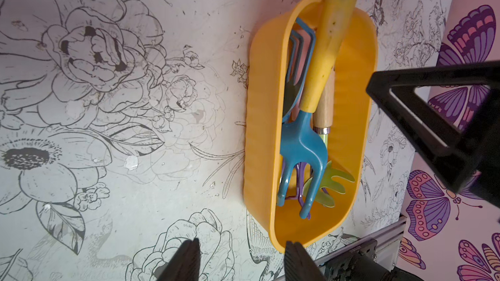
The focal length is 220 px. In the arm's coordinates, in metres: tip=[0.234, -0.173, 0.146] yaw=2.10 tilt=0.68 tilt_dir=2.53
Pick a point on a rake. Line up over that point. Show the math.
Rake: pixel (302, 147)
Spot straight below the gripper: (154, 161)
Error right in the picture ≈ 0.132 m
Error up in the picture ≈ 0.003 m
Picture right, in the arm's axes = (cos(yaw), sin(yaw)) = (cos(2.10), sin(2.10)) = (-0.505, 0.863)
Picture up, in the arm's axes = (-sin(yaw), cos(yaw)) = (-0.863, -0.505)
Move = error right × picture right + error up × picture up = 0.132 × (-0.505, 0.863) + 0.003 × (-0.863, -0.505) = (-0.069, 0.112) m
New position = tip + move = (0.234, -0.173) + (-0.069, 0.112) = (0.165, -0.061) m
Distance to move = √((-0.069)² + 0.112²) = 0.132 m
Lined up already (within 0.02 m)? 0.132 ≥ 0.02, so no
